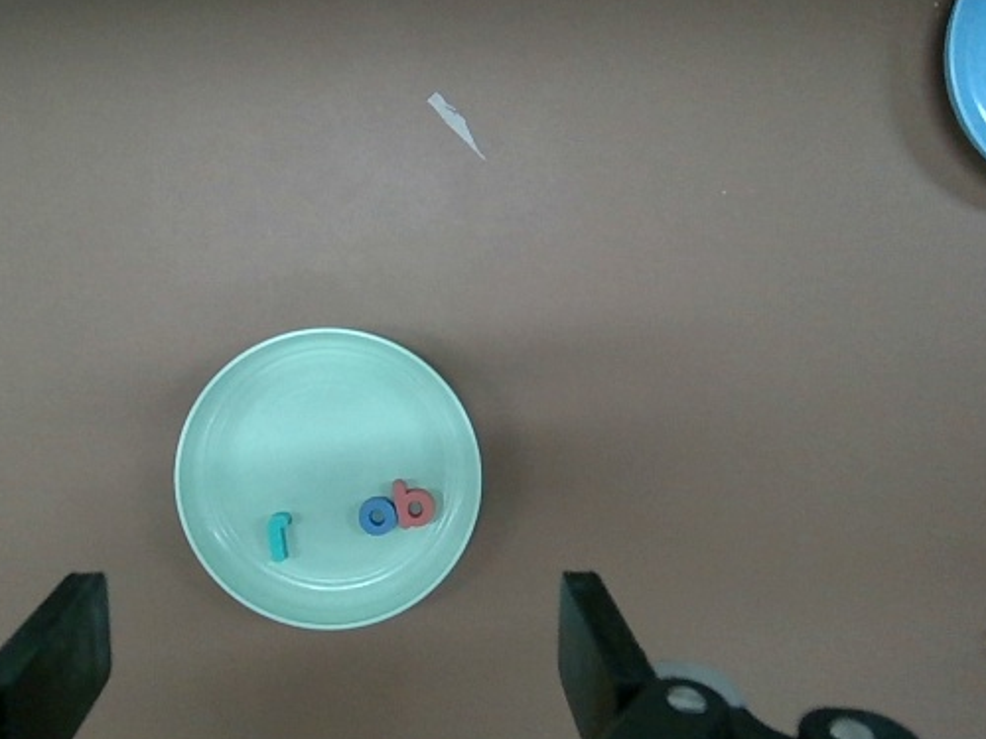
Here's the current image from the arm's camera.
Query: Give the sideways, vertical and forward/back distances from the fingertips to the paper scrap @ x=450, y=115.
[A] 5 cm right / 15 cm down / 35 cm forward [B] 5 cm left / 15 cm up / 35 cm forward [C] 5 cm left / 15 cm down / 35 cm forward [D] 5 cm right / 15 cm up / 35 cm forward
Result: [D] 5 cm right / 15 cm up / 35 cm forward
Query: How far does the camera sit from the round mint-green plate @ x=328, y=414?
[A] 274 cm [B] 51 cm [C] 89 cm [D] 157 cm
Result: [B] 51 cm
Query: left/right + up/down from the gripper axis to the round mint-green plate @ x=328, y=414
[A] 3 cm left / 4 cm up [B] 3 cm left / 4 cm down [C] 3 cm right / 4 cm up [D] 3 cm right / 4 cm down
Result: [B] 3 cm left / 4 cm down
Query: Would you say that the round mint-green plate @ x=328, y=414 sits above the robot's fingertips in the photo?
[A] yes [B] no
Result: [A] yes
